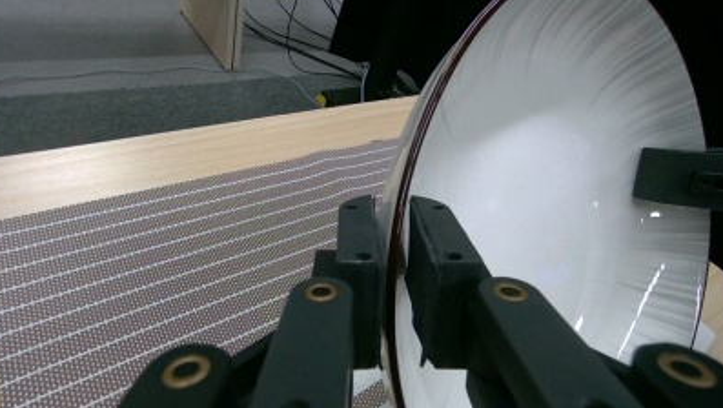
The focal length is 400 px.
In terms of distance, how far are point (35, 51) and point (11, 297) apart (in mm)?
1638

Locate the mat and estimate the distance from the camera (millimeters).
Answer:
[157, 259], 240 millimeters

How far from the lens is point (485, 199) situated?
0.15 m

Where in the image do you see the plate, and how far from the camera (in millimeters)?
[558,195], 170 millimeters

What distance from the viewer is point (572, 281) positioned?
178mm

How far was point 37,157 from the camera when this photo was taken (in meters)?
0.27

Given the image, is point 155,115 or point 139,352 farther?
point 155,115

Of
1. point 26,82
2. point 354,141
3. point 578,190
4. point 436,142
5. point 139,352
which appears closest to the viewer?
point 436,142

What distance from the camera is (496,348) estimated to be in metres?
0.06

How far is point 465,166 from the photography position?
0.448 feet

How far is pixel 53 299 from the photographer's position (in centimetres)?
20.8

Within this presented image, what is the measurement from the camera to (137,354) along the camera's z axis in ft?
0.66

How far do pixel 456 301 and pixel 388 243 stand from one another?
21mm

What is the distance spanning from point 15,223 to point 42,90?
137.4 cm

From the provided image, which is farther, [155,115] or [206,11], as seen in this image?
[206,11]

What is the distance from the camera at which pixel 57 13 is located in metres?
1.58

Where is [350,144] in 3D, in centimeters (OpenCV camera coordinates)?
(-1.0, -5.7, 37.9)

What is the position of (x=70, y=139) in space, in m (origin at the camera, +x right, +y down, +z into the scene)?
(-0.861, -0.191, 1.159)

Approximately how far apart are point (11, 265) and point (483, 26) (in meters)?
0.26
